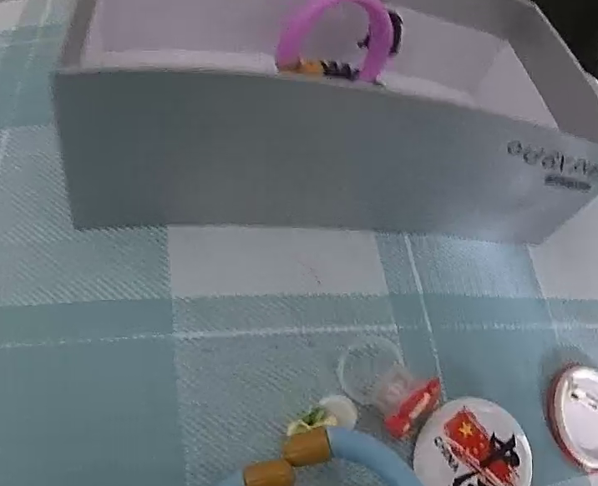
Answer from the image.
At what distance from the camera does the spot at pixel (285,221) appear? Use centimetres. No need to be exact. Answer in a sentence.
Measured from the camera, the spot at pixel (285,221) is 17 cm away.
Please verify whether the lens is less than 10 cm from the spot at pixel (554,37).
No
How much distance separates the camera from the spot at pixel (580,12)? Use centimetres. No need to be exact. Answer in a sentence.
The spot at pixel (580,12) lies at roughly 38 cm from the camera.
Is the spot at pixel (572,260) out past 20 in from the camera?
No
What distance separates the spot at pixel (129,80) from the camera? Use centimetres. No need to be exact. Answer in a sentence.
In this image, the depth of the spot at pixel (129,80) is roughly 11 cm.
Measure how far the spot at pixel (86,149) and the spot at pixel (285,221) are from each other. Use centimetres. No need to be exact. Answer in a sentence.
The distance from the spot at pixel (86,149) to the spot at pixel (285,221) is 7 cm.
